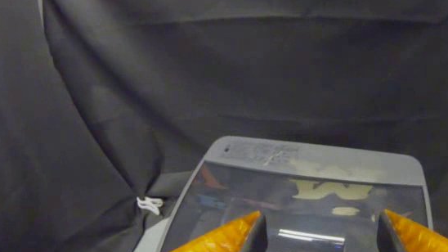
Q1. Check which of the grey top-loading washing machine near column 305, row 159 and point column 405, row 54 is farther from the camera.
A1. Point column 405, row 54

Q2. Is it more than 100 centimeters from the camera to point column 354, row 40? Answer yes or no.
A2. No

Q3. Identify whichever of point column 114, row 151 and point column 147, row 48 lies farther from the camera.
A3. Point column 114, row 151

